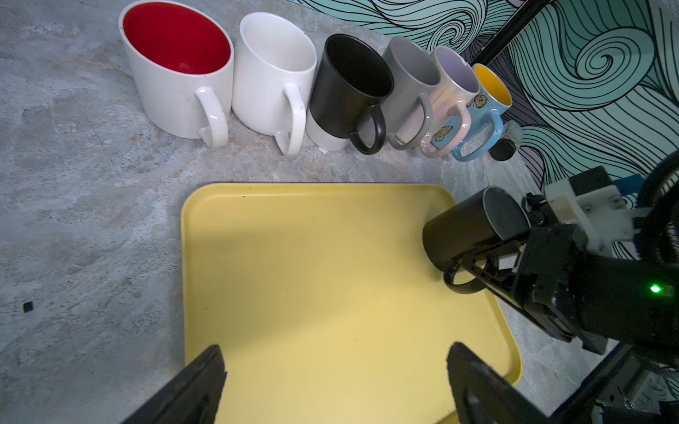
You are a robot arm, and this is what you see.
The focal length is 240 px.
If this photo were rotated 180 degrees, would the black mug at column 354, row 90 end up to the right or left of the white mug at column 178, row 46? Left.
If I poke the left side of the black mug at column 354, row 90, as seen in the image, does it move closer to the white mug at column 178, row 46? No.
